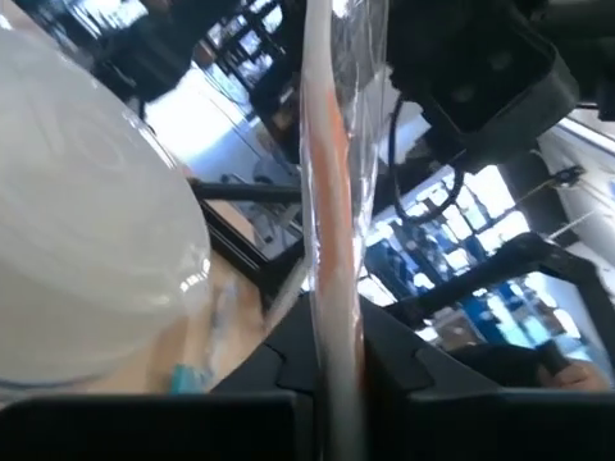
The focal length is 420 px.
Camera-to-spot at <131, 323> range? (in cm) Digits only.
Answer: 10.3
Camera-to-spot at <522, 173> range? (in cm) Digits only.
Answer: 487.8
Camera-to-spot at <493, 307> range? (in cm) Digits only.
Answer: 486.8
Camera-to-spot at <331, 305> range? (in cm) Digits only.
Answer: 7.9
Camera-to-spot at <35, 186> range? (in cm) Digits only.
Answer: 9.2
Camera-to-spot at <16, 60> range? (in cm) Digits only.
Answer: 11.5
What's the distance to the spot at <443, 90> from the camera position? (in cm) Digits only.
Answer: 19.3
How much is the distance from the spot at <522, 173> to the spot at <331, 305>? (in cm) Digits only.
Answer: 544.7
